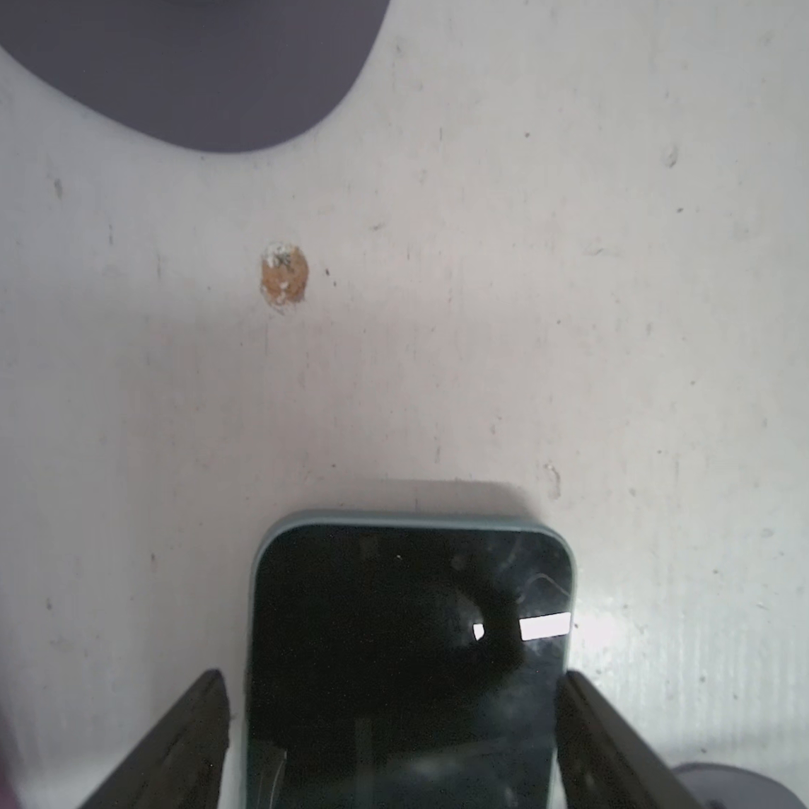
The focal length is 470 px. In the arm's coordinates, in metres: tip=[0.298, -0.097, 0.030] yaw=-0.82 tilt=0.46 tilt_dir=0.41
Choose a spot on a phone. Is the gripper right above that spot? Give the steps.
Phone: pixel (409, 592)
Where the gripper would land: (374, 672)
Offset right in the image ≈ 0.008 m
Offset up in the image ≈ 0.016 m
Image right, in the arm's axes = (cos(yaw), sin(yaw)) = (cos(-0.82), sin(-0.82)) = (0.682, -0.731)
Image up, in the arm's axes = (-sin(yaw), cos(yaw)) = (0.731, 0.682)
Move = offset right × image right + offset up × image up = 0.008 × (0.682, -0.731) + 0.016 × (0.731, 0.682) = (0.017, 0.005) m
Goal = tip + move = (0.298, -0.097) + (0.017, 0.005) = (0.315, -0.092) m
Distance to move = √(0.017² + 0.005²) = 0.018 m
Lined up (within 0.02 m)? 0.018 < 0.02, so yes
